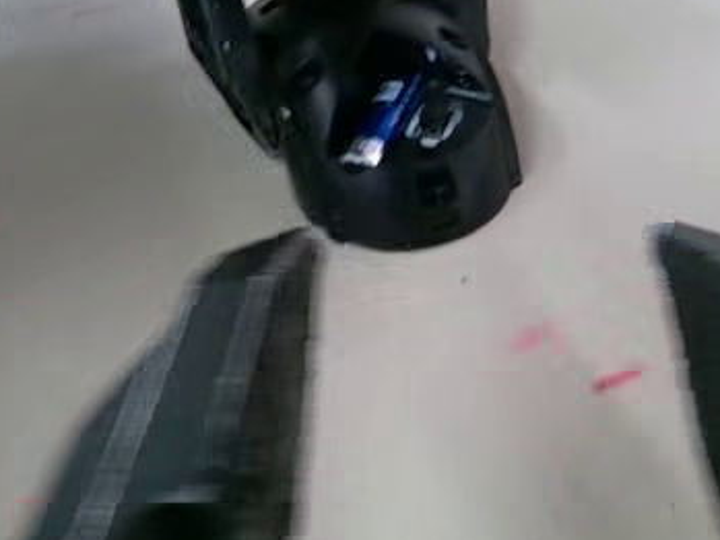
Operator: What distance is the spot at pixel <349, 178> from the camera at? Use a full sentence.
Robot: The spot at pixel <349, 178> is at a depth of 19 centimetres.
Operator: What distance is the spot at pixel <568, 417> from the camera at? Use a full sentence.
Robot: The spot at pixel <568, 417> is at a depth of 16 centimetres.
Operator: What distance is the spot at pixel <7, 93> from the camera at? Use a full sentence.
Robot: The spot at pixel <7, 93> is at a depth of 26 centimetres.
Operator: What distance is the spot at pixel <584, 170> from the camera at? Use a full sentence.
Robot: The spot at pixel <584, 170> is at a depth of 21 centimetres.
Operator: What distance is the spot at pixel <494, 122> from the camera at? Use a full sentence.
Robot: The spot at pixel <494, 122> is at a depth of 20 centimetres.
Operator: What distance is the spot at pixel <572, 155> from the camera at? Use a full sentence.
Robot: The spot at pixel <572, 155> is at a depth of 21 centimetres.
